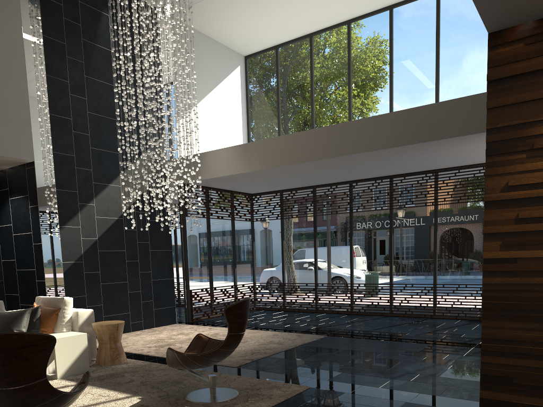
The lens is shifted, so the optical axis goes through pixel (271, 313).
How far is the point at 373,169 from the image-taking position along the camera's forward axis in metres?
8.28

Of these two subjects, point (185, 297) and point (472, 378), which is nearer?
point (472, 378)

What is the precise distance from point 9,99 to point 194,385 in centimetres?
505

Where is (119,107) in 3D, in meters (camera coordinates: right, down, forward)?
(-2.63, -3.55, 7.90)

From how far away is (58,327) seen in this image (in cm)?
564

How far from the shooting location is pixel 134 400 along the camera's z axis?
13.7ft

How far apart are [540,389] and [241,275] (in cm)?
814

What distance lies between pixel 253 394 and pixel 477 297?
5733mm

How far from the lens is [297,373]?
4999 mm

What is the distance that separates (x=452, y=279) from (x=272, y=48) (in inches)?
254

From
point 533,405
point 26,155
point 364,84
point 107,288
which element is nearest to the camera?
point 533,405

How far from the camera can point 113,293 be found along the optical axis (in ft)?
26.1

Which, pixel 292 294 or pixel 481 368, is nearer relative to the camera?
pixel 481 368

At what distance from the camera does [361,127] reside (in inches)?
271

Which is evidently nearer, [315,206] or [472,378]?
[472,378]

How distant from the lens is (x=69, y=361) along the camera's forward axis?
16.9 ft

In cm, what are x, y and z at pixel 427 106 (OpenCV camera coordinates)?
(215, -285, 632)

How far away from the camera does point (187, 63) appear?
917 centimetres

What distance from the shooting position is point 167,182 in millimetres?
6903

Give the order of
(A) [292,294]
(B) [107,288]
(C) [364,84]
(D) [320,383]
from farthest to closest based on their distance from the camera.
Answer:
(A) [292,294]
(C) [364,84]
(B) [107,288]
(D) [320,383]

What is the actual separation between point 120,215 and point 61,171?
1.21m

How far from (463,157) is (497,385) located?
17.2ft

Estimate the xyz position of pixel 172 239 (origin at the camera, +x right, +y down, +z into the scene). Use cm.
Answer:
(-195, -146, 903)
